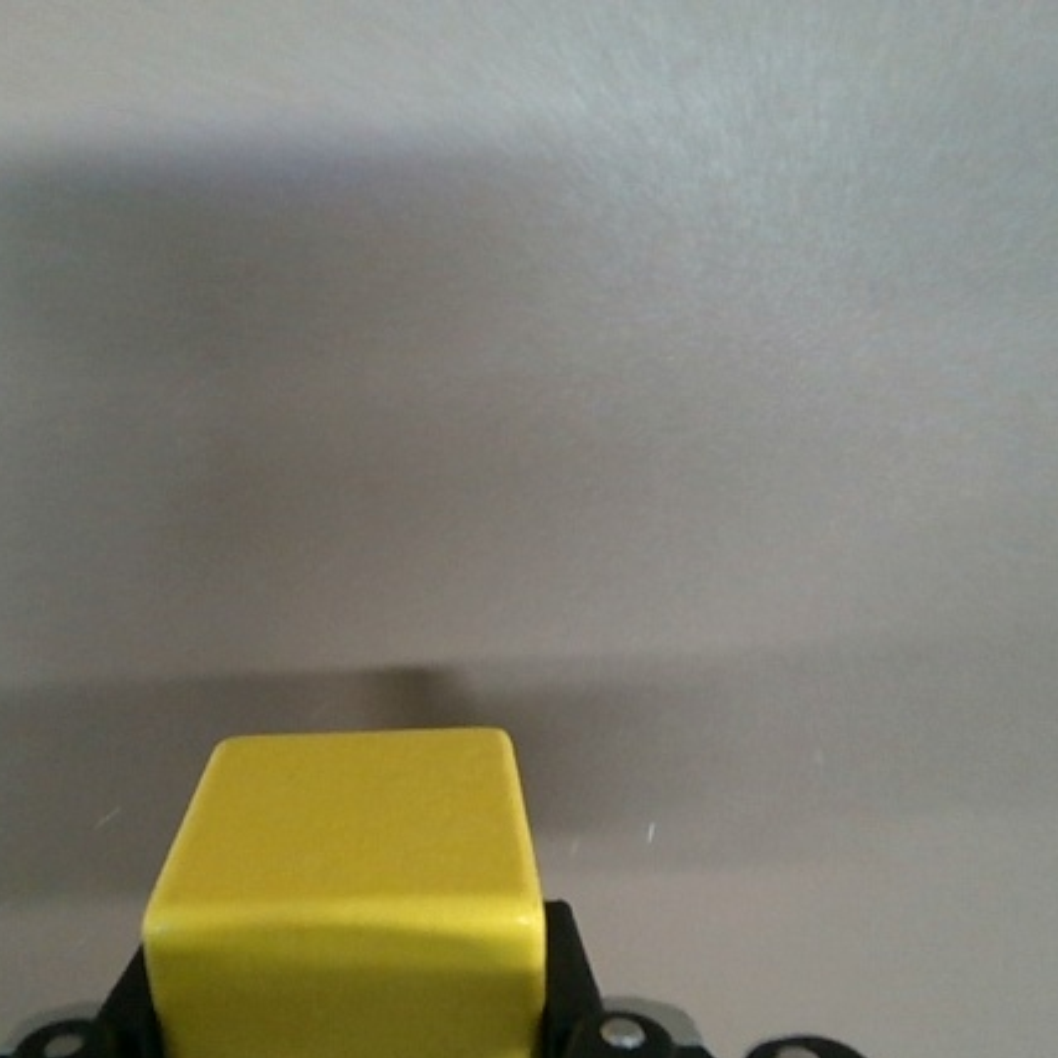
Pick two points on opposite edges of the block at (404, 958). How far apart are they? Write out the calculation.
Real size ≈ 4.8 cm
Endpoints: (147, 958), (543, 958)
Size in pixels = 543 - 147 = 396 px
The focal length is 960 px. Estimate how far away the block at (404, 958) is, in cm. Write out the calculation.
Depth = focal length * real size / size in pixels = 960 * 4.8 / 396 = 11.6 cm
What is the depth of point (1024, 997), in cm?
21.6
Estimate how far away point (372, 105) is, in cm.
14.8
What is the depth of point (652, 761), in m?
0.192
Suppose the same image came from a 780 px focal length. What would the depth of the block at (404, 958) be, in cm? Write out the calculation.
Depth = focal length * real size / size in pixels = 780 * 4.8 / 396 = 9.5 cm
